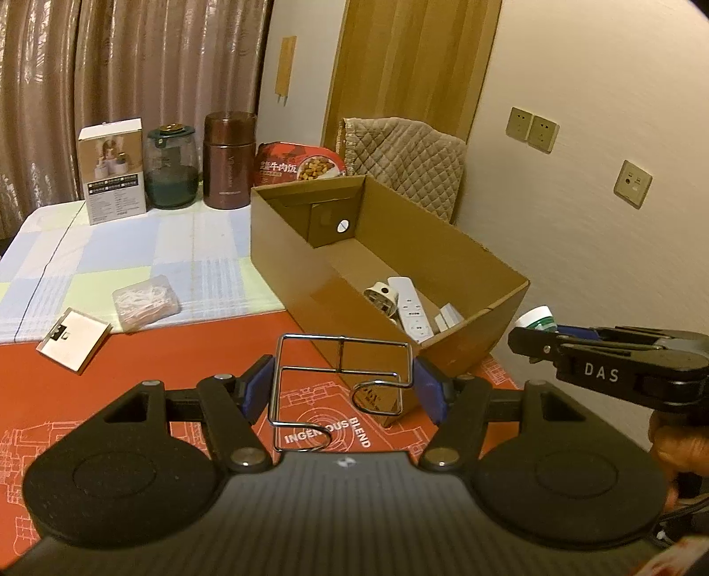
Of pixel column 156, row 313 and pixel column 138, row 512, nearest the camera position is pixel column 138, row 512.
Of pixel column 148, row 243 and pixel column 153, row 359, nearest the camera position is pixel column 153, row 359.
Of pixel column 294, row 546 and pixel column 375, row 58, nearest the camera position is pixel column 294, row 546.
Pixel column 549, row 91 lies at roughly 26.2 inches from the camera.
The segment joining pixel column 294, row 546 and pixel column 153, row 359 has a length of 14.8 inches.
Taking depth into account, pixel column 148, row 243 and pixel column 138, row 512 are 22.9 inches apart.
